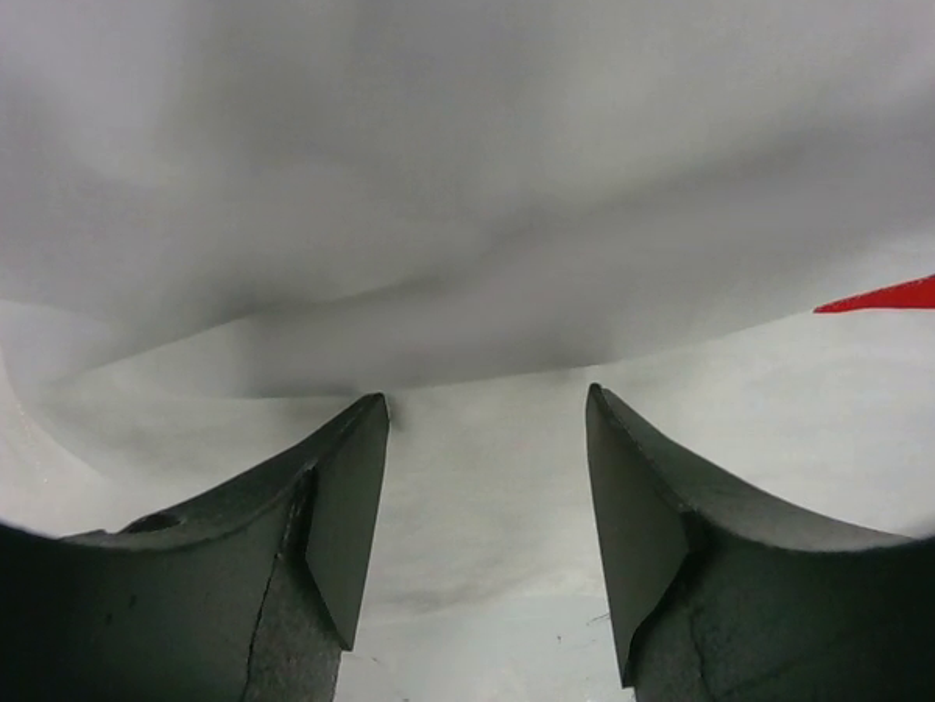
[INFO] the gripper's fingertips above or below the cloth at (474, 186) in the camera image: below
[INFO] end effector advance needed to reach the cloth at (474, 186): 2 centimetres
